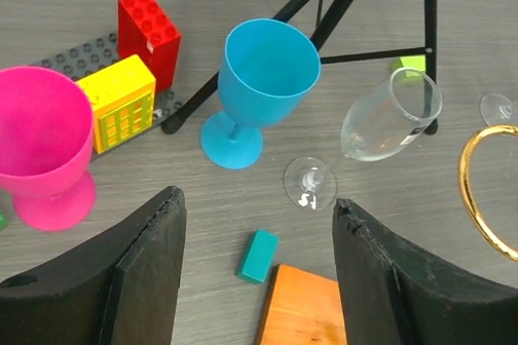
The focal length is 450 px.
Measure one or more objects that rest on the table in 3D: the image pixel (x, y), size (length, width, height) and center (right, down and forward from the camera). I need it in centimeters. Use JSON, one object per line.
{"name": "blue plastic goblet", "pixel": [268, 66], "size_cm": [8.6, 8.5, 16.5], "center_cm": [-0.8, -7.0, 44.9]}

